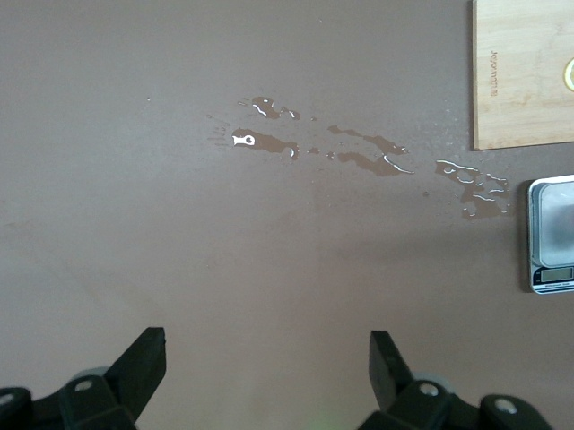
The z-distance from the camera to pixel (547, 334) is 64.1 cm.
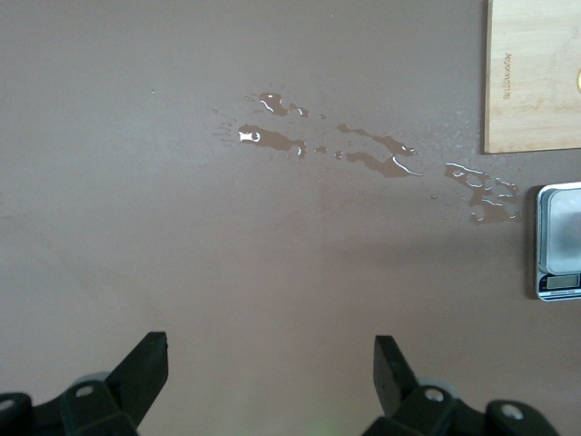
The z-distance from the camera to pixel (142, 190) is 60.7 cm.
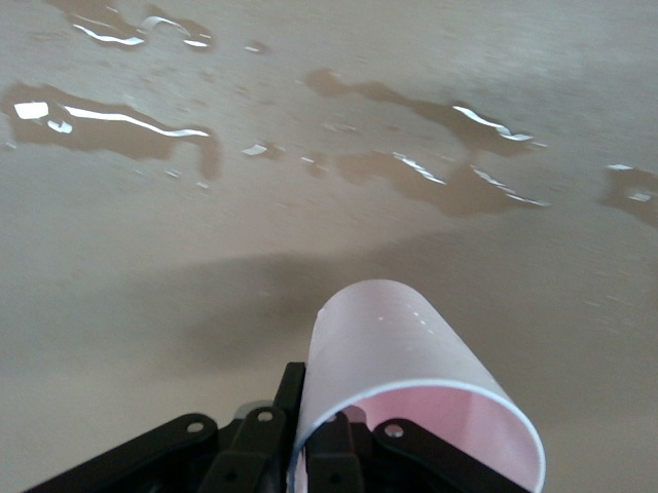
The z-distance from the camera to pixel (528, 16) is 21.4 cm.
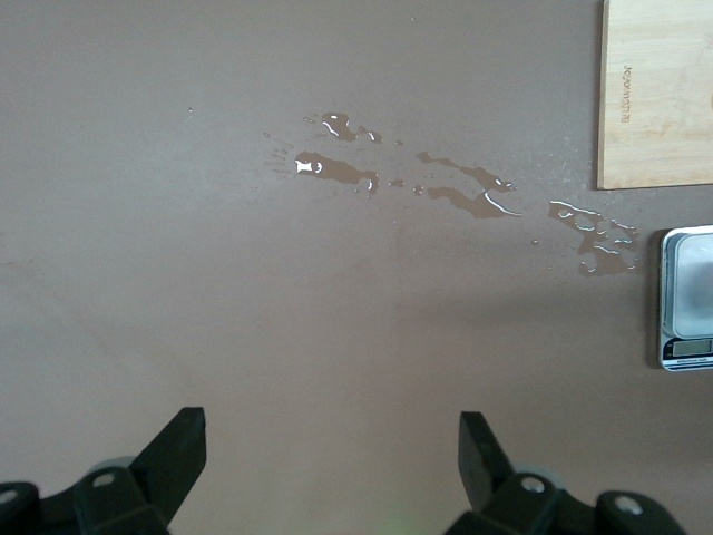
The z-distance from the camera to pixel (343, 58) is 56.4 cm.
